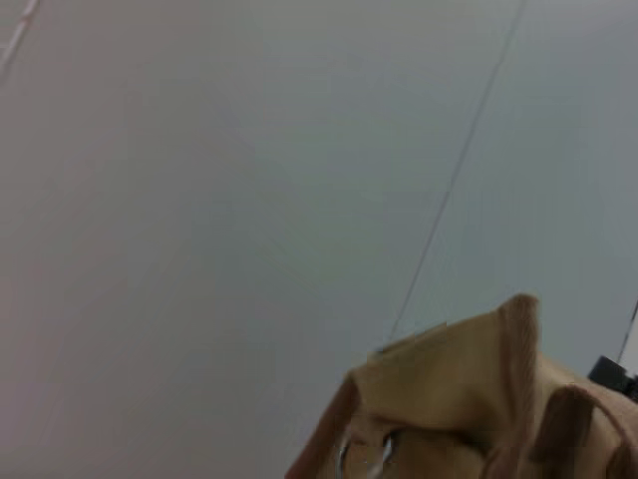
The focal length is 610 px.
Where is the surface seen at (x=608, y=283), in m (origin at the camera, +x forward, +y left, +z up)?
(0.803, -0.388, -0.055)

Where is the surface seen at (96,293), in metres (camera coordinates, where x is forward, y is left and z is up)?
(0.427, 0.151, -0.036)

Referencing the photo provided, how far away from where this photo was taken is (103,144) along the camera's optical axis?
0.409 metres

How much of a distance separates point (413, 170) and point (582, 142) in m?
0.279

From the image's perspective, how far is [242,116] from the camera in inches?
18.18

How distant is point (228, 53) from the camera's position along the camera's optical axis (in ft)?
1.460

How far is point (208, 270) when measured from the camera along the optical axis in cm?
47.2

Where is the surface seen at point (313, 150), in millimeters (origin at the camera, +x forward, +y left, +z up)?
(505, -1, 77)

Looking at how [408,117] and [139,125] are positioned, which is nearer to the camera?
[139,125]

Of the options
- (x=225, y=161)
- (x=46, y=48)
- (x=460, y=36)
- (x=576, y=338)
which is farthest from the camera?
(x=576, y=338)

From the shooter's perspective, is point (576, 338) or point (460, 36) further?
point (576, 338)

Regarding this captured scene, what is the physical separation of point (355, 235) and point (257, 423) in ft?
0.615

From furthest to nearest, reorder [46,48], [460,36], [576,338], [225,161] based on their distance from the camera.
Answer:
1. [576,338]
2. [460,36]
3. [225,161]
4. [46,48]

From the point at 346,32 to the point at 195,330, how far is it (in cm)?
27.0

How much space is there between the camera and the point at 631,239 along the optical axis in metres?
0.817

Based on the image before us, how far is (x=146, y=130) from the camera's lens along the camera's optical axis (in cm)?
42.2

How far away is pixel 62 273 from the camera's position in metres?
0.413

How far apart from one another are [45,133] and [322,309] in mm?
272

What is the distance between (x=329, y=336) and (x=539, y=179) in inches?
12.67

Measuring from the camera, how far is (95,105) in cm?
40.1

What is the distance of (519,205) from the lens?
0.683 metres

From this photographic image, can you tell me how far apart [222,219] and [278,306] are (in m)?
0.098
